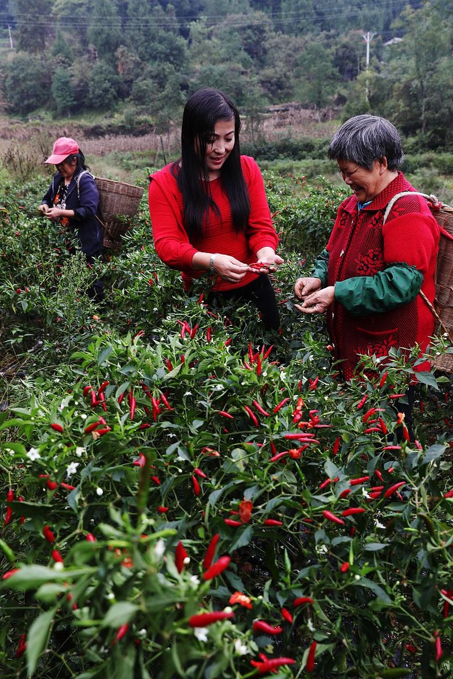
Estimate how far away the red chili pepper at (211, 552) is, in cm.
82.0
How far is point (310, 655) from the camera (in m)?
0.900
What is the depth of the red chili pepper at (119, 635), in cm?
69.5
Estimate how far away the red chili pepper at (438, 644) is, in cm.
97.3
